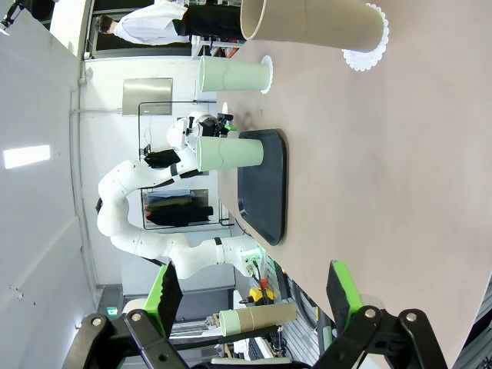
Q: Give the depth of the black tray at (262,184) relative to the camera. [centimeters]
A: 70.1 cm from the camera.
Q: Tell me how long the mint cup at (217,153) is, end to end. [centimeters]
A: It measures roughly 16.3 cm.
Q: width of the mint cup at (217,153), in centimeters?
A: 7.0 cm
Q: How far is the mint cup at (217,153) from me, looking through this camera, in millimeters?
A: Its depth is about 640 mm.
